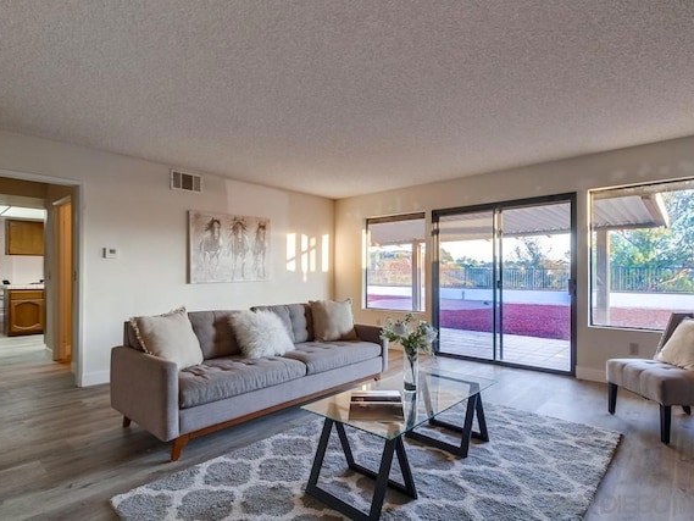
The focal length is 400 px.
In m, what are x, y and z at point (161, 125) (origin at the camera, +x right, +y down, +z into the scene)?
(-1.62, -1.19, 3.47)

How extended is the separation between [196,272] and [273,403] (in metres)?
2.53

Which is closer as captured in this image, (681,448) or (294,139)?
(681,448)

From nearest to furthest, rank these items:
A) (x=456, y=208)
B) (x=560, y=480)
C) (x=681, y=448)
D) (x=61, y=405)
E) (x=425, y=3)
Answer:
1. (x=425, y=3)
2. (x=560, y=480)
3. (x=681, y=448)
4. (x=61, y=405)
5. (x=456, y=208)

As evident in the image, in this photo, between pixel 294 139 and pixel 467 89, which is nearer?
pixel 467 89

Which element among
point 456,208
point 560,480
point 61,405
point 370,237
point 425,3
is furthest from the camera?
point 370,237

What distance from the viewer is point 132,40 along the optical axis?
7.28 feet

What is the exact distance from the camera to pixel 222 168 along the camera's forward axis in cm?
495

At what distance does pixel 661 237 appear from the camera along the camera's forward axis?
4143mm

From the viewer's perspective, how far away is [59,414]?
3267 millimetres

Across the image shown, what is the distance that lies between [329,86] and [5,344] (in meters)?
6.68

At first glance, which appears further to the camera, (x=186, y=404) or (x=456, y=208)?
(x=456, y=208)

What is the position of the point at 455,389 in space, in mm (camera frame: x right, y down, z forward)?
(746, 889, 2744)

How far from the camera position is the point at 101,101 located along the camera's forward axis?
118 inches

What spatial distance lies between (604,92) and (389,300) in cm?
417

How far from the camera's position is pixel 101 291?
4241 mm

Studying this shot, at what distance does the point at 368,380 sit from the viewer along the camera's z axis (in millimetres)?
4100

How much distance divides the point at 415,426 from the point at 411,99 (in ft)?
7.39

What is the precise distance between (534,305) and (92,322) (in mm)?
5063

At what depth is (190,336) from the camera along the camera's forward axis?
3.07m

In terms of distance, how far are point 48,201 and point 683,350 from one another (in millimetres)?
7345

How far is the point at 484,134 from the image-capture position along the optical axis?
3.72 metres

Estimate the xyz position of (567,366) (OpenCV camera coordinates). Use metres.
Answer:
(2.55, 1.22, 4.62)
